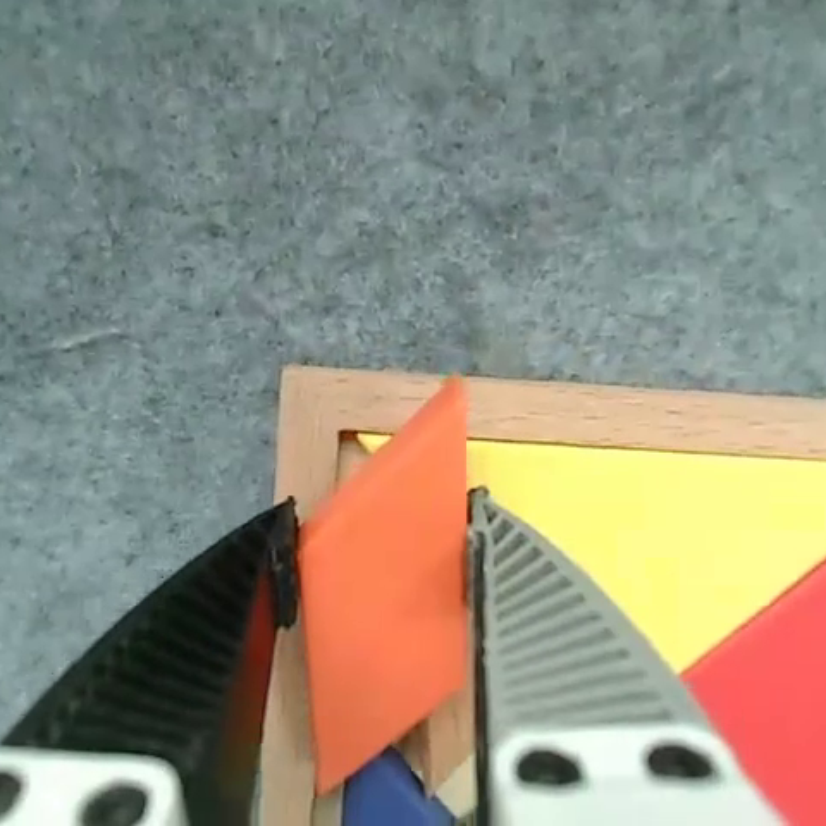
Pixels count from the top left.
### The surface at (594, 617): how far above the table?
Its height is 46 millimetres.

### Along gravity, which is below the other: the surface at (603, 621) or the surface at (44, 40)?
It's the surface at (44, 40).

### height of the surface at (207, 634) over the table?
It's 43 millimetres up.

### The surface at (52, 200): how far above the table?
It's 0 millimetres up.

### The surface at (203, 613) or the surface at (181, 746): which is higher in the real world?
The surface at (181, 746) is higher.

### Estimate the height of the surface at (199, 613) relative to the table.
Its height is 40 millimetres.

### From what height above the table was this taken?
It's 136 millimetres up.

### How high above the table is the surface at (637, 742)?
It's 67 millimetres up.

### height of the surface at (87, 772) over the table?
It's 69 millimetres up.

